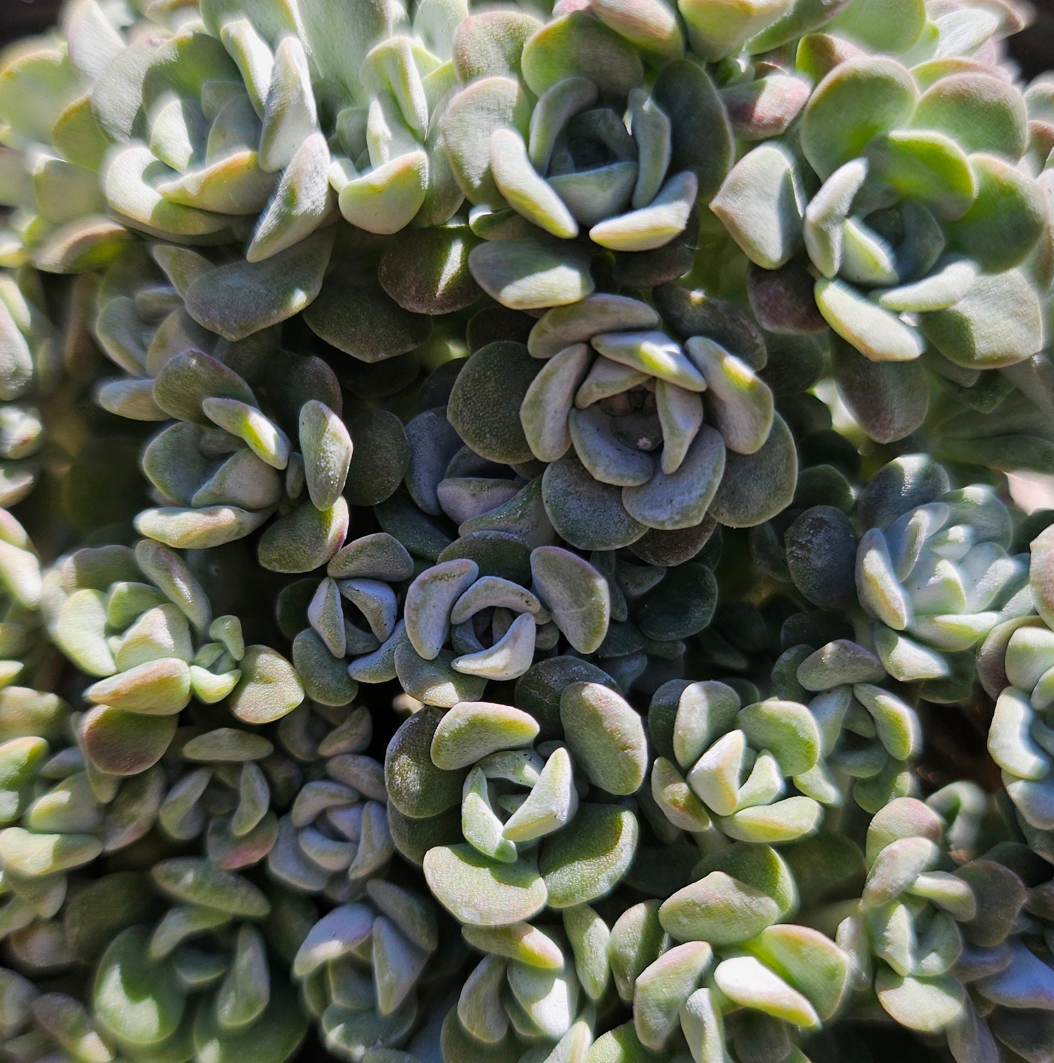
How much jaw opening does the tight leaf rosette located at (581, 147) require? 3.4 cm
